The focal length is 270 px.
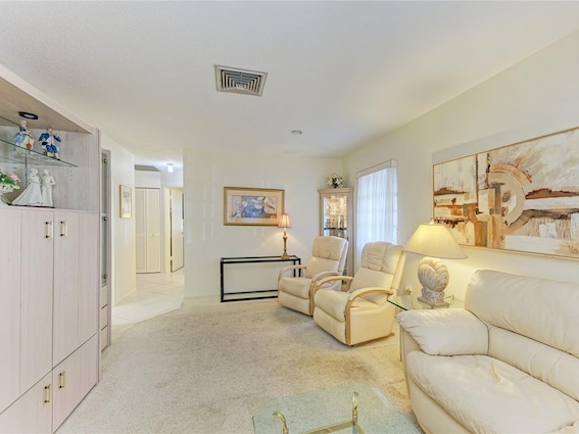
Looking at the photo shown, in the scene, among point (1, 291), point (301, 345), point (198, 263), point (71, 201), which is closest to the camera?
point (1, 291)

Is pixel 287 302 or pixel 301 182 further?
pixel 301 182

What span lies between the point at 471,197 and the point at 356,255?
93.3 inches

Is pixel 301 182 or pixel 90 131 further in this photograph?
pixel 301 182

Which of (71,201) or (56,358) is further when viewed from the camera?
(71,201)

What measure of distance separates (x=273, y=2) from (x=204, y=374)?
2.69 meters

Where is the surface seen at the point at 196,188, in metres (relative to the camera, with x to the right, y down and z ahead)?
(-1.55, -0.48, 4.58)

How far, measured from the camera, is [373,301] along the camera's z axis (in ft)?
9.58

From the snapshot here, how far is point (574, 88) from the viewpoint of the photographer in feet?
5.37

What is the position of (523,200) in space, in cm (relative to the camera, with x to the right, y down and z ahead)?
(173, -12, 192)

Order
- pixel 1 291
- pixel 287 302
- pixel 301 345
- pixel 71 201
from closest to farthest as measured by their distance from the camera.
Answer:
1. pixel 1 291
2. pixel 71 201
3. pixel 301 345
4. pixel 287 302

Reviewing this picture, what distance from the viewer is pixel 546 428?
3.54 ft

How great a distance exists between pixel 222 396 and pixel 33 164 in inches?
85.3

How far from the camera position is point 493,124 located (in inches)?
85.3

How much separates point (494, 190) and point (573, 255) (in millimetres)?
705

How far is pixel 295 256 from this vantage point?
4.87m

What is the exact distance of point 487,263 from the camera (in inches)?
87.6

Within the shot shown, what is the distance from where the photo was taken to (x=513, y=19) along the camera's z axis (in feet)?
5.04

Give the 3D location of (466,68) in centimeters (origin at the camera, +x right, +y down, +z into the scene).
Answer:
(138, -115, 205)

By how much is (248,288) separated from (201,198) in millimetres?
1745

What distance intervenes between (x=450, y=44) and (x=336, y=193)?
316cm

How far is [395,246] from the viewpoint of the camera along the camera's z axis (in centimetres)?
298

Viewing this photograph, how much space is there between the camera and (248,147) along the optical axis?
4361mm
